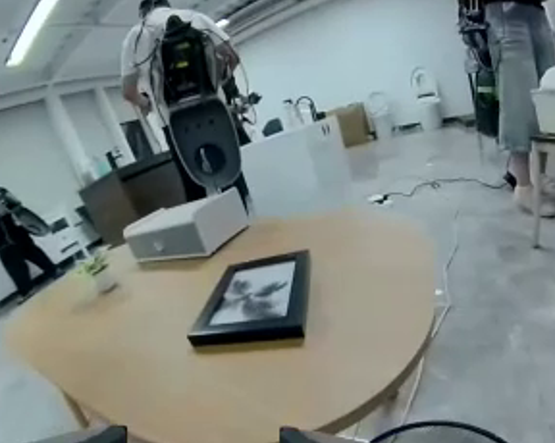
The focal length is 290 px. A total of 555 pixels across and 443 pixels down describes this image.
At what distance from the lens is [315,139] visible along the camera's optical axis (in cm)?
284.1

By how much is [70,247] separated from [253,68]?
453.3 cm

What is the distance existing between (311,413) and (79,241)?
4.220 meters

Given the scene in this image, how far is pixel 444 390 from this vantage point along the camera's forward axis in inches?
22.83

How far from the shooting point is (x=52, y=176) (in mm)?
3632

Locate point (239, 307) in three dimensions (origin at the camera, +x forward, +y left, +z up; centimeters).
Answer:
(28.7, 3.6, -8.7)

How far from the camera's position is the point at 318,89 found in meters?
5.288

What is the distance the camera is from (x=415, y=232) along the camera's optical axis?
37.2 centimetres

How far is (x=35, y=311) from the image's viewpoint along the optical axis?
0.522m

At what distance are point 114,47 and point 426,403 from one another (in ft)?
17.871

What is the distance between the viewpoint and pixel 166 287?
0.416m

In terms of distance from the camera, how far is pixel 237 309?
28.5 centimetres

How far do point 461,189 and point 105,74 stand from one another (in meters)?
5.358

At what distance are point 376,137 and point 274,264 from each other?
207.69 inches

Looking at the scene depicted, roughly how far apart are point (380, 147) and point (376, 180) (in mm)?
1846

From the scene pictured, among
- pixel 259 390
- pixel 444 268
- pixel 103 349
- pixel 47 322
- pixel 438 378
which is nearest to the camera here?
pixel 259 390

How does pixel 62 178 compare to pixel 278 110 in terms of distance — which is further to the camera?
pixel 278 110

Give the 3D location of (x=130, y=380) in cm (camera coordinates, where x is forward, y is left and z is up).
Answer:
(22.2, 13.6, -14.9)

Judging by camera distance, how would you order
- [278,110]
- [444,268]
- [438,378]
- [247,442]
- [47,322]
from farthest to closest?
[278,110]
[444,268]
[438,378]
[47,322]
[247,442]

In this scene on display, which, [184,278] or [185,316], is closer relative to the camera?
[185,316]

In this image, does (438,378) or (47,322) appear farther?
(438,378)

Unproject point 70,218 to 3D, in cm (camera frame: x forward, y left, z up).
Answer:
(344.0, 285.3, 16.4)

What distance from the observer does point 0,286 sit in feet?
8.263
